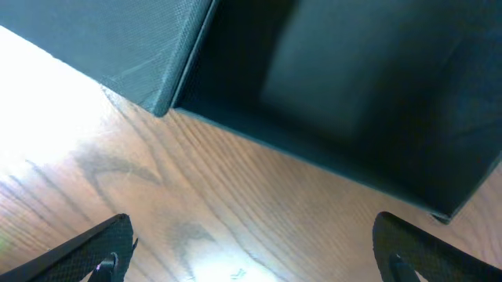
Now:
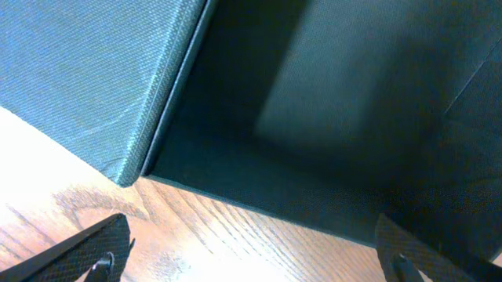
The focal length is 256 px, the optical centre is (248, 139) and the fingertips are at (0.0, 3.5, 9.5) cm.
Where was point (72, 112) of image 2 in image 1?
[116, 55]
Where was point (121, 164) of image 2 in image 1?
[157, 95]
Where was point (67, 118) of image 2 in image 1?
[111, 61]
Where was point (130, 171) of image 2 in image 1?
[163, 102]
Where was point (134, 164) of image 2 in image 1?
[166, 95]
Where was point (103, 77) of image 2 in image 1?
[144, 23]
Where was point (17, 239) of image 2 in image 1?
[47, 203]
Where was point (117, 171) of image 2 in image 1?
[152, 101]
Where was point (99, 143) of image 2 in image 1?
[138, 80]
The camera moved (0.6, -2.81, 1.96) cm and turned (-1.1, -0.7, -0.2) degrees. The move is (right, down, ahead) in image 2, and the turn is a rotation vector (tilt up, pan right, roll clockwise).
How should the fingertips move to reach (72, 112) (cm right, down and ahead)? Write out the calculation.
Same point in image 1: (116, 55)
Lens distortion: small
Without the rotation = (116, 55) rotated by (1.1, 0.7, 0.2) degrees = (119, 50)
Parallax in y = 50 - 112 = -62 px
Pixels from centre = 50 - 139 = -89 px
Depth = (focal length * move down - pixels from centre * move ahead) / parallax = (256 * (-2.81) - (-89) * 1.96) / (-62) = (-719.36 - (-174.44)) / (-62) = -544.92 / (-62) = 8.8 cm
Right of the camera = (x - centre x) * depth / focal length = (72 - 248) * 8.8 / 256 = -6.1 cm
Down from the camera = (y - centre y) * depth / focal length = (112 - 139) * 8.8 / 256 = -0.9 cm
From the fingertips = (right, down, depth) - fingertips = (-6.1, -0.9, 8.8) - (0.0, 3.5, 9.5) = (-6.1, -4.4, -0.7) cm
Would the fingertips close on that exact spot? no
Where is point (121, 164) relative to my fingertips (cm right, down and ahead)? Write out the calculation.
Same point in image 1: (157, 95)
Lens distortion: small
Without the rotation = (157, 95) rotated by (1.1, 0.7, 0.2) degrees = (160, 90)
Parallax in y = 90 - 164 = -74 px
Pixels from centre = 90 - 139 = -49 px
Depth = (focal length * move down - pixels from centre * move ahead) / parallax = (256 * (-2.81) - (-49) * 1.96) / (-74) = (-719.36 - (-96.04)) / (-74) = -623.32 / (-74) = 8.4 cm
Right of the camera = (x - centre x) * depth / focal length = (121 - 248) * 8.4 / 256 = -4.2 cm
Down from the camera = (y - centre y) * depth / focal length = (164 - 139) * 8.4 / 256 = 0.8 cm
From the fingertips = (right, down, depth) - fingertips = (-4.2, 0.8, 8.4) - (0.0, 3.5, 9.5) = (-4.2, -2.7, -1.1) cm
Would the fingertips close on that exact spot? no
